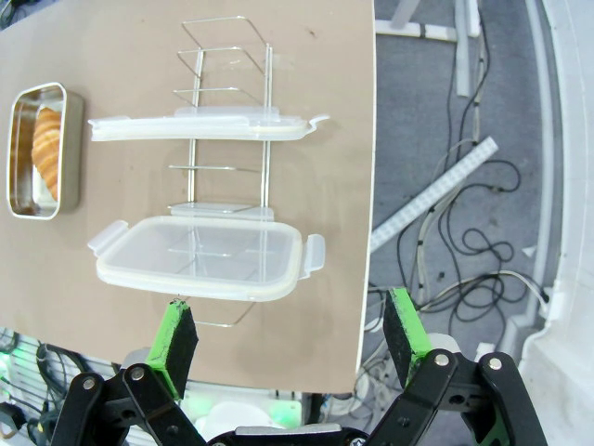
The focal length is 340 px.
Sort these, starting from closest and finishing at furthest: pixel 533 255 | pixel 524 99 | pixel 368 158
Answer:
pixel 368 158 → pixel 524 99 → pixel 533 255

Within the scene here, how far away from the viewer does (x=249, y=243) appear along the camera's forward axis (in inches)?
13.04

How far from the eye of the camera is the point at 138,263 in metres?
0.273

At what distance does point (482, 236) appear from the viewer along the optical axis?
1.232 m

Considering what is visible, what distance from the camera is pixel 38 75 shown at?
0.392 meters

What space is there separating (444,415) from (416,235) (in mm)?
921

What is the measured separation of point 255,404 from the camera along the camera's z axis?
58.4 centimetres

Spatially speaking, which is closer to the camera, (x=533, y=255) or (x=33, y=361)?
(x=33, y=361)

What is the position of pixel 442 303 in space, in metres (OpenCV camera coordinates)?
(0.599, 0.299, 1.288)

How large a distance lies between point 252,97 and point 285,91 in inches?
1.52

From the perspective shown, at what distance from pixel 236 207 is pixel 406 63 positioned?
110.5cm

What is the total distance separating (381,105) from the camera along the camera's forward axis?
1.200 metres

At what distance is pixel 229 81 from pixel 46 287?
1.419ft

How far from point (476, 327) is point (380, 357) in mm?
442

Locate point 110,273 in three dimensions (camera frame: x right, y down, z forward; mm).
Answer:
(-158, 36, 256)

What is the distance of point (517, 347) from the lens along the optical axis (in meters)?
1.269

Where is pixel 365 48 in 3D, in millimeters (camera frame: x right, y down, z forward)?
(80, -213, 352)

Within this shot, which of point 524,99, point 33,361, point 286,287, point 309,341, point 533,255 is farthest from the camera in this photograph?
point 533,255

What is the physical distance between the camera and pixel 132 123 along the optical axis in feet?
0.733

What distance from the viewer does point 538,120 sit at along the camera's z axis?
1.138m

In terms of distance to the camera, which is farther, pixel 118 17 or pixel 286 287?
pixel 118 17

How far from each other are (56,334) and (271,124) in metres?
0.517

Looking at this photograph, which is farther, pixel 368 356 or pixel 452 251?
pixel 368 356
